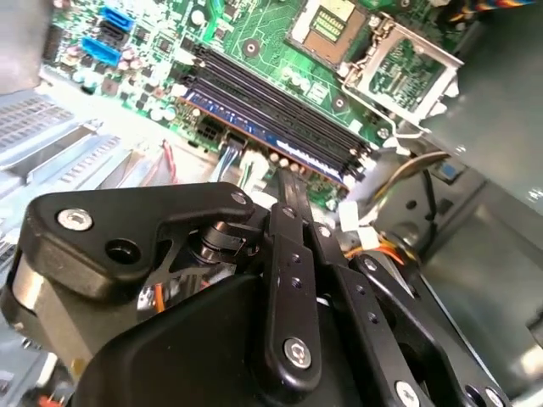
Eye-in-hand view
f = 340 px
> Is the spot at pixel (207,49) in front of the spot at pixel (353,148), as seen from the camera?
yes
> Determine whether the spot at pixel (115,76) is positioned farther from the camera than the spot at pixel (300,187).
yes
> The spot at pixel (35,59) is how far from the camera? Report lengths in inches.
about 8.7 inches
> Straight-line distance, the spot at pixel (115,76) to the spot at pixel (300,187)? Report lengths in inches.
about 6.5 inches
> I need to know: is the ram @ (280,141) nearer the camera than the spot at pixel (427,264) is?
yes
